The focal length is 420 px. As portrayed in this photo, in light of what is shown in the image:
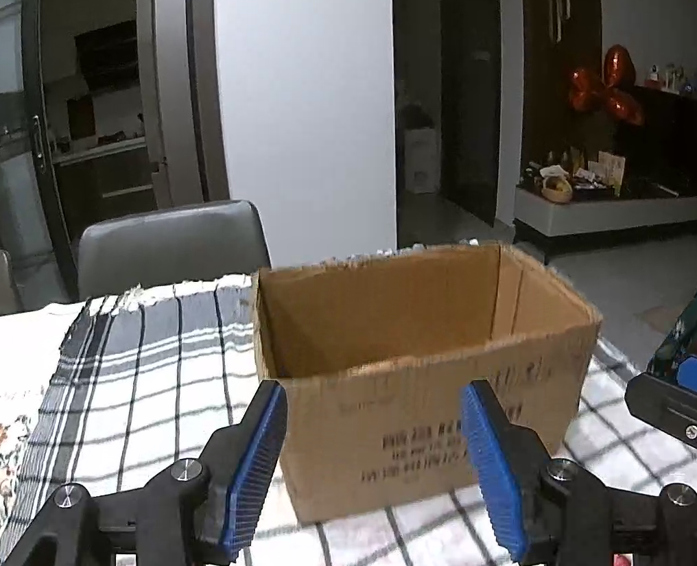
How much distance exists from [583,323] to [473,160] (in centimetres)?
305.4

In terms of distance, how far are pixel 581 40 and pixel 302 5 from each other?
1.98 metres

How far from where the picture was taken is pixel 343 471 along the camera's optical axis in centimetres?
26.2

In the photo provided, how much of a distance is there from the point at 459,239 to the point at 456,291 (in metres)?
2.43

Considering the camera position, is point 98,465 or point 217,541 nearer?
point 217,541

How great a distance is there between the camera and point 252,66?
1210 millimetres

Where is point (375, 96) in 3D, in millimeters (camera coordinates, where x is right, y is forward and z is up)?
(87, 1346, 640)

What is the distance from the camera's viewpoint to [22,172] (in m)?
1.23

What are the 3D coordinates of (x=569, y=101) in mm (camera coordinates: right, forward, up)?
(1388, 2232, 1157)

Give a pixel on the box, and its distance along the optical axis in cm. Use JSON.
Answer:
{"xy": [420, 365], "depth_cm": 23.1}

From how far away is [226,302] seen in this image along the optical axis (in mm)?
621

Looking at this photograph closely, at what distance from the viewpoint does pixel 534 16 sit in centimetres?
197.4

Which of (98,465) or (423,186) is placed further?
(423,186)

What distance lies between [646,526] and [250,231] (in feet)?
2.42

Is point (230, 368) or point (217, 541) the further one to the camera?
point (230, 368)

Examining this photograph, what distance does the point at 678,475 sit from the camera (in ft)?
0.88

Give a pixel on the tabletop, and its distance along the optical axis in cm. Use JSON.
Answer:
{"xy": [160, 365], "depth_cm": 48.5}

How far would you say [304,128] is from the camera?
1345 mm

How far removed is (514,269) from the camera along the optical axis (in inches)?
14.37
